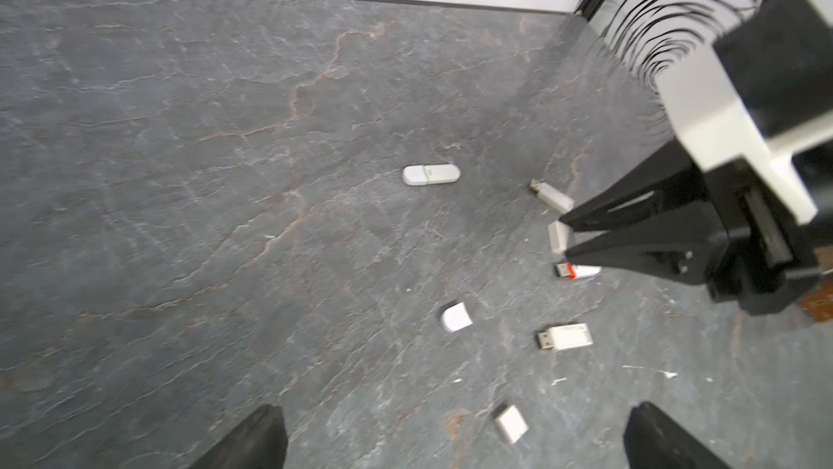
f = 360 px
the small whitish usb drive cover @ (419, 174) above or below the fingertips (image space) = above
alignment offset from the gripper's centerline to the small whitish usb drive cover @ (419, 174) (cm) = left 3, down 3
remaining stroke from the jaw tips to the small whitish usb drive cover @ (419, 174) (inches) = 10
